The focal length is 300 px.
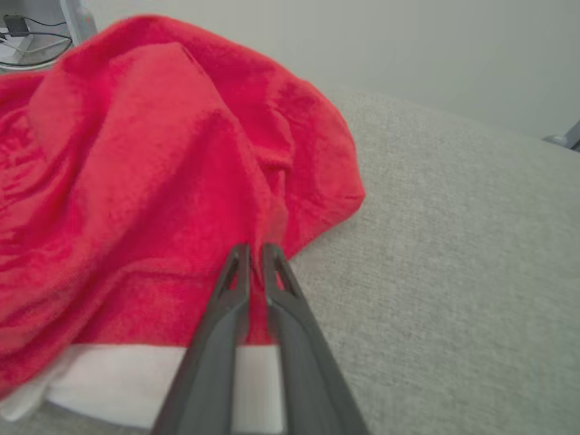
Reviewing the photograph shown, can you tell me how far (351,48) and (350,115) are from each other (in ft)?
1.24

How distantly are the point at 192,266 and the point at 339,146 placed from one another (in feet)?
0.26

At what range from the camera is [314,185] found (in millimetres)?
126

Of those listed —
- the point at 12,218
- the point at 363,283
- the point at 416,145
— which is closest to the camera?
the point at 12,218

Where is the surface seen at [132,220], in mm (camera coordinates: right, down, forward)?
(-42, 1, 75)

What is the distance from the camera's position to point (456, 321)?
125 mm

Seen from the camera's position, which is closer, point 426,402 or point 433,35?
point 426,402

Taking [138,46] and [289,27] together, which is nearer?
[138,46]

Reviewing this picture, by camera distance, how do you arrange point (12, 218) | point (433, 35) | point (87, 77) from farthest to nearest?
1. point (433, 35)
2. point (87, 77)
3. point (12, 218)

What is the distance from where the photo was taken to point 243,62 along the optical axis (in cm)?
11.8

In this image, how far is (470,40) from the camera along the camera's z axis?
0.48 m

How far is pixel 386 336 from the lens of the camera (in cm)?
11.7

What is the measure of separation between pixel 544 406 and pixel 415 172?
12.8cm

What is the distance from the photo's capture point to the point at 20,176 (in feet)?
0.26

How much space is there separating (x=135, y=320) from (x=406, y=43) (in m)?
0.58

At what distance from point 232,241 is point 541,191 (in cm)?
20.9

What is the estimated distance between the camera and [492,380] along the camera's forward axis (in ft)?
0.37

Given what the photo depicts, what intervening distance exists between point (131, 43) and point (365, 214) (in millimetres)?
129

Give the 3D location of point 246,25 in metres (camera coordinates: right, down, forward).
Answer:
(-0.080, -0.355, 0.550)

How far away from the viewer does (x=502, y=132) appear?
263mm

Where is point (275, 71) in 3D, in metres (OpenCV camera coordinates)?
(-0.006, -0.057, 0.119)

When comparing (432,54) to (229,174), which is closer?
(229,174)

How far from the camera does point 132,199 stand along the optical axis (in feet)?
0.25
